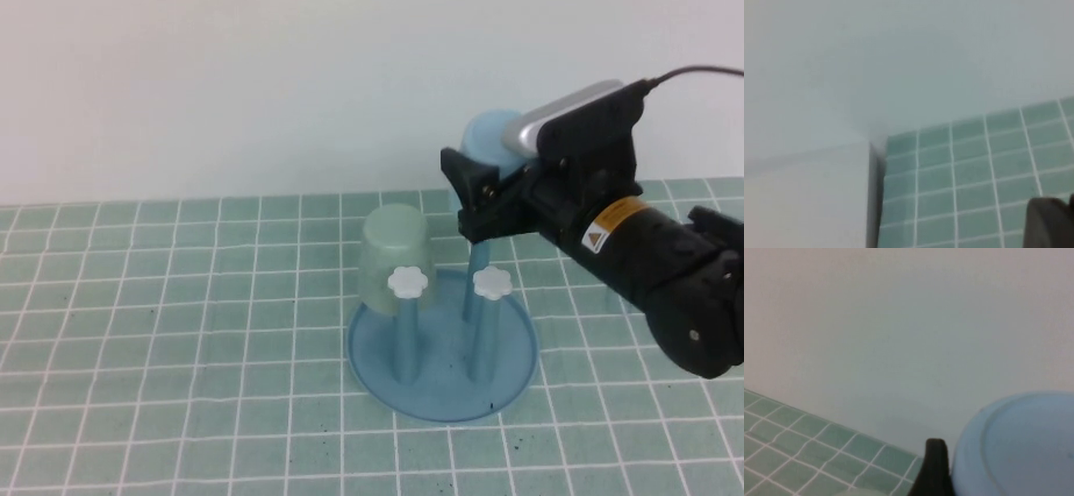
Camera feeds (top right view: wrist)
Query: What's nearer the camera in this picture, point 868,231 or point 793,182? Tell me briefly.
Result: Point 868,231, by the look of it.
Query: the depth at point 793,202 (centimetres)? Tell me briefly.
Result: It's about 63.7 centimetres away.
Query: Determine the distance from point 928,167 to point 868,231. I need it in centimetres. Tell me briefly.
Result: My estimate is 10.5 centimetres.
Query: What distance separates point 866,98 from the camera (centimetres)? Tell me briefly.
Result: 62.3 centimetres, roughly.
